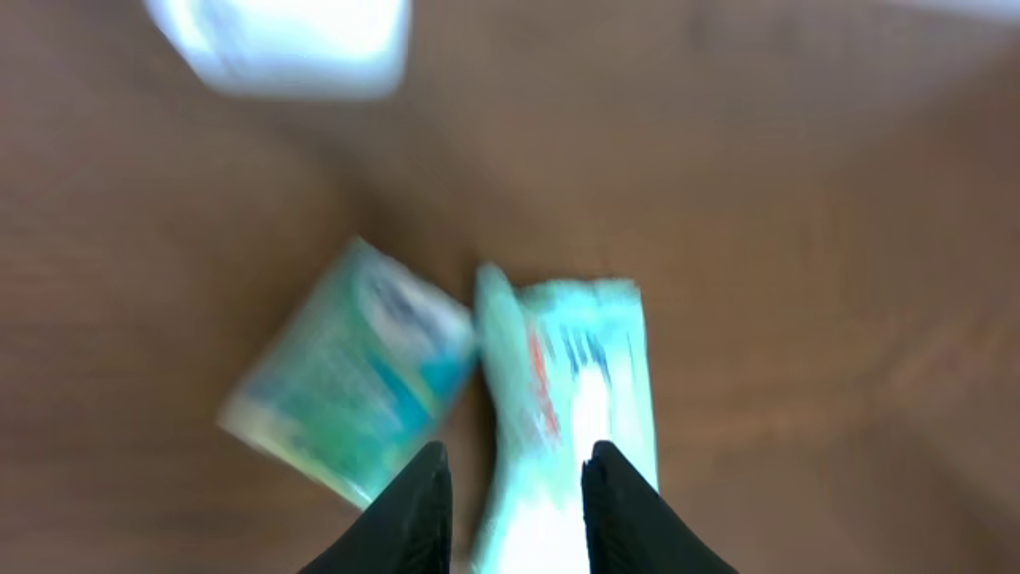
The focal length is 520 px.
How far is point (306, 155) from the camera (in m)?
0.21
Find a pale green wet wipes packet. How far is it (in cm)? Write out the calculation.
Location: (341, 401)
Opposite edges: (292, 465), (430, 285)
Size in the image = √((430 − 292)² + (465 − 285)²) = 227 px
Actual size ≈ 7.3 cm
Depth = focal length × actual size ÷ size in the image = 520 × 7.3 ÷ 227 = 16.7 cm
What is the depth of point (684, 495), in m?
0.23
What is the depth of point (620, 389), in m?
0.20
